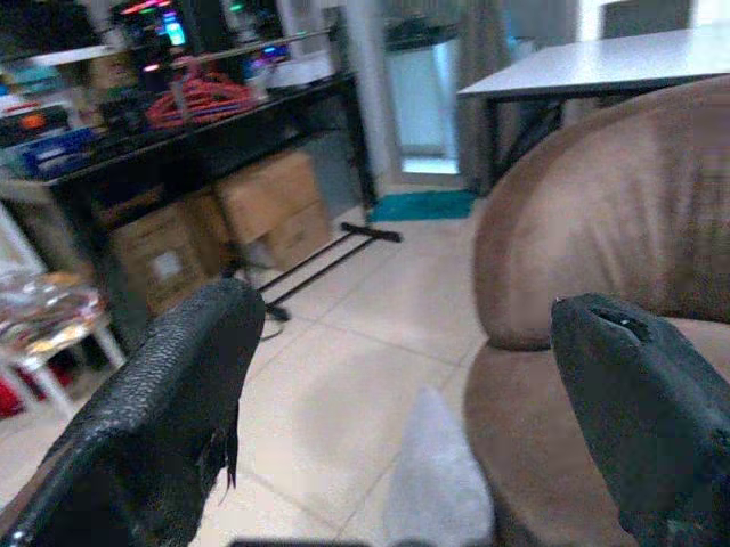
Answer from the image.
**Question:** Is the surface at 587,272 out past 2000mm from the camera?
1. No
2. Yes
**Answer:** 1

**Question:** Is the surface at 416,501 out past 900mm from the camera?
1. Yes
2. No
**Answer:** 2

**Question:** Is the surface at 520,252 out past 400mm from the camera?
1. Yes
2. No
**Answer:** 1

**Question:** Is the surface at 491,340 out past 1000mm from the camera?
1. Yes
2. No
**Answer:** 2

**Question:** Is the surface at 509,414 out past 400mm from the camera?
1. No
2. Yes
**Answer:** 2

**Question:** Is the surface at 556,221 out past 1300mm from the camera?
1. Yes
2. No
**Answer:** 2

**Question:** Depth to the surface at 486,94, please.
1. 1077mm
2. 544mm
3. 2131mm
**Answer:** 1

